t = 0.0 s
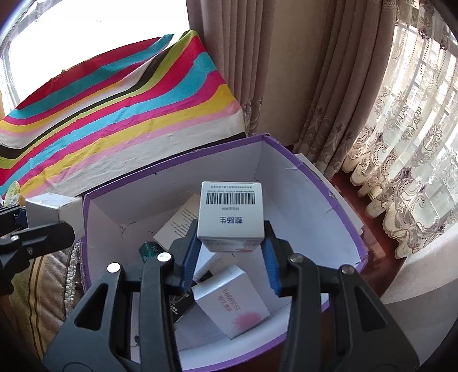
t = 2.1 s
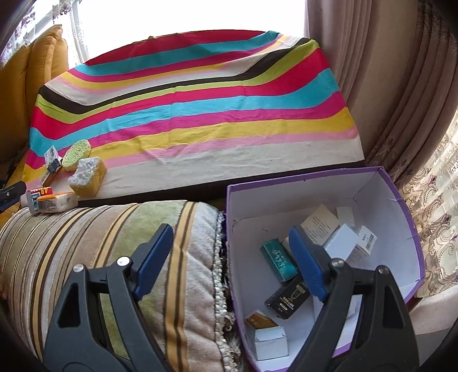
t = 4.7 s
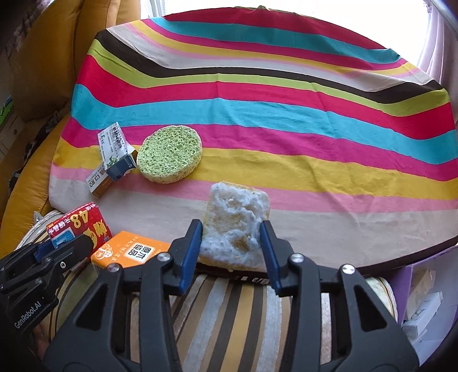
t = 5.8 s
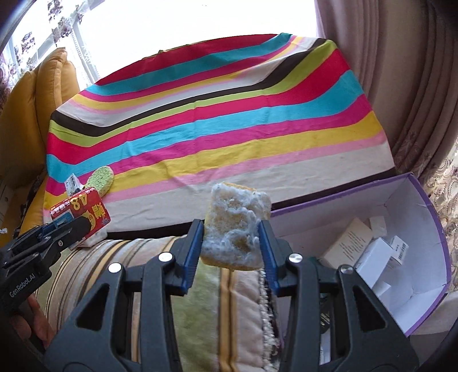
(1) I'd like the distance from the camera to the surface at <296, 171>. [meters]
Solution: Roughly 0.247 m.
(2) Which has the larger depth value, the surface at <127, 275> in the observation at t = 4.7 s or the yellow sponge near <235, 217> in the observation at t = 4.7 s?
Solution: The yellow sponge near <235, 217> in the observation at t = 4.7 s.
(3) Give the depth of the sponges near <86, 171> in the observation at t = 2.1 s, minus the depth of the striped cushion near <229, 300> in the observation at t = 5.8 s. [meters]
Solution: 0.081 m.
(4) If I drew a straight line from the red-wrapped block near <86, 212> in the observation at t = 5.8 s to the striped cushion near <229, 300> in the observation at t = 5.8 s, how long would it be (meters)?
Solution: Roughly 0.146 m.
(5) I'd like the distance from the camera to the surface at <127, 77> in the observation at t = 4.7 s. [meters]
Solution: Roughly 0.290 m.
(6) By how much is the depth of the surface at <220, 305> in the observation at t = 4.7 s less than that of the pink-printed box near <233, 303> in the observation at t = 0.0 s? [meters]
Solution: 0.065 m.
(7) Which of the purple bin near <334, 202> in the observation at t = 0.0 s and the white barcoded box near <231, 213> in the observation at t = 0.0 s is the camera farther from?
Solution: The purple bin.
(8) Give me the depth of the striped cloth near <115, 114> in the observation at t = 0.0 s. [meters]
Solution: Roughly 0.325 m.
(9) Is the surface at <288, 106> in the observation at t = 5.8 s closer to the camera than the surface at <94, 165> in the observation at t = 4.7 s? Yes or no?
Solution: No.
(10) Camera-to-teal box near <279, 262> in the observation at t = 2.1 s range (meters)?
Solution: Roughly 0.235 m.
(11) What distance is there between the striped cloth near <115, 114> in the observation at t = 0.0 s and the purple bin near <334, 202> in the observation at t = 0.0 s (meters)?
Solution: Roughly 0.460 m.
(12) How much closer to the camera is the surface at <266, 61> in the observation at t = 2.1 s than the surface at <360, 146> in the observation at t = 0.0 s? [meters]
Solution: 0.341 m.
